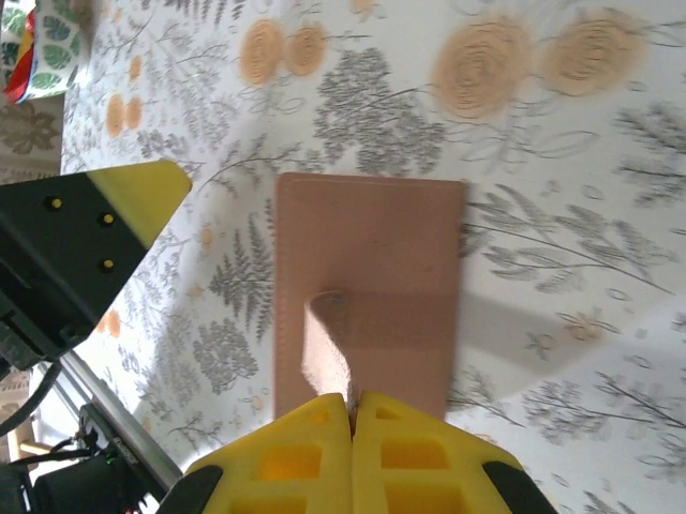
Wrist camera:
When point (656, 243) and point (399, 283) are compared by distance to the camera, the closer is point (656, 243).
From the viewpoint of this photo, point (581, 159) is 15 cm away.
The estimated depth of the card holder at (370, 268) from the camera is 18 cm.
The camera sees point (184, 255) at a depth of 32 cm.
The scene depth at point (188, 240) is 32 cm.
Point (31, 276) lies at roughly 15 cm from the camera.
The distance from the camera to point (612, 346) is 15 cm.
